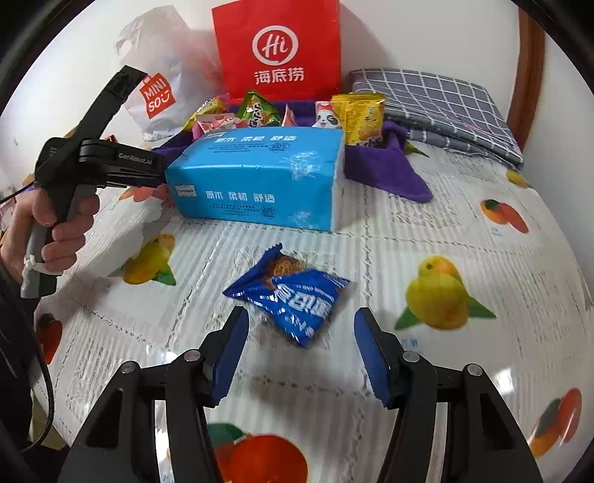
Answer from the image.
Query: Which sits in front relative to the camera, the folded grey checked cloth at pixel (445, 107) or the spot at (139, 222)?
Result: the spot at (139, 222)
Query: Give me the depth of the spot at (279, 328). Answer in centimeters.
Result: approx. 13.2 cm
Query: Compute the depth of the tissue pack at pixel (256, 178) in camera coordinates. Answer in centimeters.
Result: approx. 16.2 cm
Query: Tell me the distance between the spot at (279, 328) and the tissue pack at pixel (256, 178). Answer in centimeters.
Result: approx. 10.7 cm
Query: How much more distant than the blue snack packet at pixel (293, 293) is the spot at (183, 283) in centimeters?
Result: approx. 2.4 cm
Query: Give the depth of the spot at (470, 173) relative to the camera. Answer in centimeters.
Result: approx. 25.0 cm
